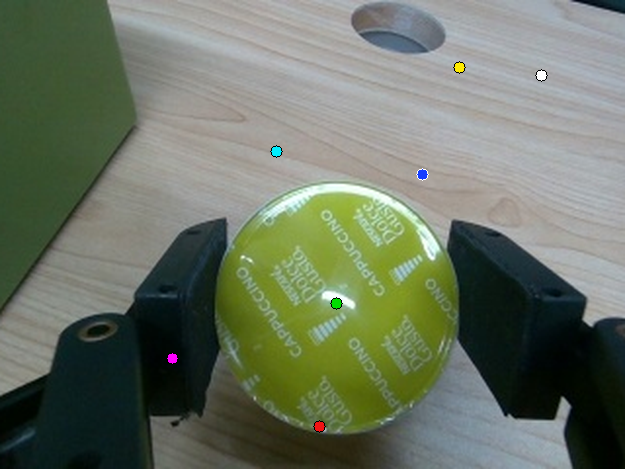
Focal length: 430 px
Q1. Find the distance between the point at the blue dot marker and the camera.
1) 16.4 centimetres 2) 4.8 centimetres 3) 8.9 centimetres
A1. 1

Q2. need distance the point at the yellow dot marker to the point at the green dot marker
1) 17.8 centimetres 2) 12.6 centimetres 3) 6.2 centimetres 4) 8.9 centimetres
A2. 1

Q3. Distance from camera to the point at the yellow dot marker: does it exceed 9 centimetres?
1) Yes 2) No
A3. 1

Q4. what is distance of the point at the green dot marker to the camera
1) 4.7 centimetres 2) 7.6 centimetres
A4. 2

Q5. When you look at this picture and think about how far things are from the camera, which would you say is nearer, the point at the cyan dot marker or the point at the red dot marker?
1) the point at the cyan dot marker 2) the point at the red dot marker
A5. 2

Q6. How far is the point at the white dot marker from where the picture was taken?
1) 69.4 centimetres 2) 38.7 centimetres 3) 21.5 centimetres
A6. 3

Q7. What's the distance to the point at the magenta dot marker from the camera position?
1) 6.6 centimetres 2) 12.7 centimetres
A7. 1

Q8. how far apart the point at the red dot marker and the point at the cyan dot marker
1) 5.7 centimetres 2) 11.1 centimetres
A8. 2

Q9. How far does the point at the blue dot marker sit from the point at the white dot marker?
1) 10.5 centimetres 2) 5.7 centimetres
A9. 1

